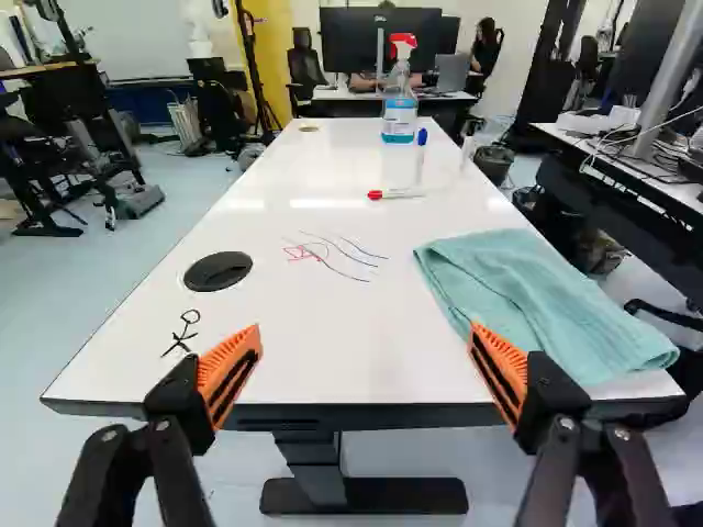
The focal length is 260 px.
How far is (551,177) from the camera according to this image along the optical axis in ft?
3.208

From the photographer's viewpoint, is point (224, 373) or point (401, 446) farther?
point (401, 446)

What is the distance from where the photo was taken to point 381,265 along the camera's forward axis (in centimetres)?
37.9

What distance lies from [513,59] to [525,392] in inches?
180.77

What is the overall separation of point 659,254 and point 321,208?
0.821 meters

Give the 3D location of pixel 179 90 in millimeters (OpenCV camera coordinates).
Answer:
(-2412, -2430, 3451)

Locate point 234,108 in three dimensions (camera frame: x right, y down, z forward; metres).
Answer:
(-1.541, -2.012, 3.191)

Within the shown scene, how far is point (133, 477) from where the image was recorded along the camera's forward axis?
10.4 cm

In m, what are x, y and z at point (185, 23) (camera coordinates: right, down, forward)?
(-2.021, -2.871, 2.932)

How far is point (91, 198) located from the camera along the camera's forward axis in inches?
94.19

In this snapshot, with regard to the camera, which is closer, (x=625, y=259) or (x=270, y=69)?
(x=625, y=259)

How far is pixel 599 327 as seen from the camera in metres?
0.263

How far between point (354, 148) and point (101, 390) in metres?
0.780

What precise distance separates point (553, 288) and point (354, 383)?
0.835 ft

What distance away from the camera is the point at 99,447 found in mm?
95

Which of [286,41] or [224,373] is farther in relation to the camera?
[286,41]

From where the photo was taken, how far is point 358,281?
35.2cm

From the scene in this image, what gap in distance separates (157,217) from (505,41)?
4.314m

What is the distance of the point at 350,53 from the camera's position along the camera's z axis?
6.090 ft

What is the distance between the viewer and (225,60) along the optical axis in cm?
347.6

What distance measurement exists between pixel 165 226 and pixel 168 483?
242.6cm

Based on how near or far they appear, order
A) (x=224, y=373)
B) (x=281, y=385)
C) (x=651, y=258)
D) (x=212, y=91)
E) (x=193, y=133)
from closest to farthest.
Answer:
(x=224, y=373), (x=281, y=385), (x=651, y=258), (x=212, y=91), (x=193, y=133)

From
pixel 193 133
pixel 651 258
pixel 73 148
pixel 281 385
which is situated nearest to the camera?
pixel 281 385
